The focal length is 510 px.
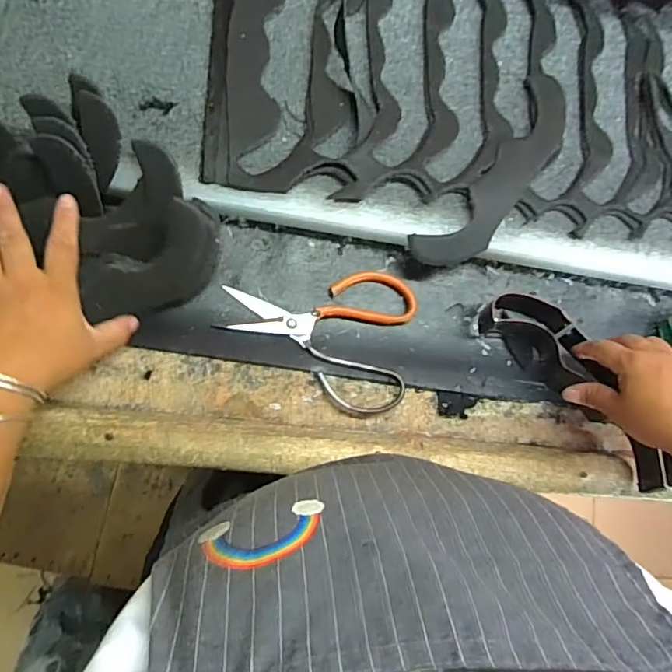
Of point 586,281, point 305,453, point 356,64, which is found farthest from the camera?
point 586,281

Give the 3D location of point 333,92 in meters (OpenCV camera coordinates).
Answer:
(-0.003, -0.233, 0.486)

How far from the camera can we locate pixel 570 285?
0.56 m

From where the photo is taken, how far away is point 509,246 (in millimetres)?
514

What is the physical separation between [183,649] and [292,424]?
272 millimetres

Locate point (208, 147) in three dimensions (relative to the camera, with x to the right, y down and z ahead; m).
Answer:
(-0.117, -0.172, 0.463)

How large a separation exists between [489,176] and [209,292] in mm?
296

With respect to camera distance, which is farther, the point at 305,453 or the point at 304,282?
the point at 304,282

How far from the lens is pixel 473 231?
50.1 centimetres

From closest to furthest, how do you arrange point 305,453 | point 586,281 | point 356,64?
1. point 305,453
2. point 356,64
3. point 586,281

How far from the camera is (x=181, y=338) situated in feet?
1.54

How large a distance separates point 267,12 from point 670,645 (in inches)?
21.64

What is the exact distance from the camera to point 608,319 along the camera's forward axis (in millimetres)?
558

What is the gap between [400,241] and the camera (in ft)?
1.63

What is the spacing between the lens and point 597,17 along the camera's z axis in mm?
541

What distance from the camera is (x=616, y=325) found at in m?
0.56

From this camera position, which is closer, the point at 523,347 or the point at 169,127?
the point at 169,127

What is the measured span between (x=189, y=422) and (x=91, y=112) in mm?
266

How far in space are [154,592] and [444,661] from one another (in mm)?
135

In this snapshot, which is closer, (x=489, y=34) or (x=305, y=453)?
(x=305, y=453)

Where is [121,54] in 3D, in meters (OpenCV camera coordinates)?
(-0.195, -0.256, 0.462)

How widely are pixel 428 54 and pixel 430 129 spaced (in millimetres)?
76

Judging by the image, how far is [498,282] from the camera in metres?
0.54
